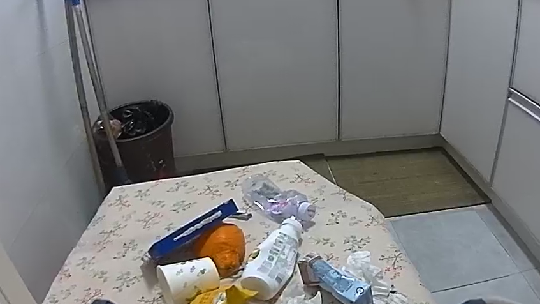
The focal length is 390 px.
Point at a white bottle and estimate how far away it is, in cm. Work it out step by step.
Location: (273, 260)
Edge pixels: (259, 246), (293, 272)
Size in the image = √((293 - 259)² + (272 - 246)²) = 43 px
True size ≈ 6.6 cm
Depth = focal length × true size / size in the image = 390 × 6.6 / 43 = 59.9 cm
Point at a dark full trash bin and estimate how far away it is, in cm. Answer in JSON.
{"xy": [141, 140], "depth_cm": 102.6}
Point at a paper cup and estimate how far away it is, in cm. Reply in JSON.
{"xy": [187, 281], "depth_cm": 53.4}
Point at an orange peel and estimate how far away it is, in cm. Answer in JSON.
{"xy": [224, 247], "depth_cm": 61.6}
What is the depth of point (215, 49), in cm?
113.8
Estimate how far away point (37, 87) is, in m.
0.750
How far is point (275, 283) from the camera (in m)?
0.559
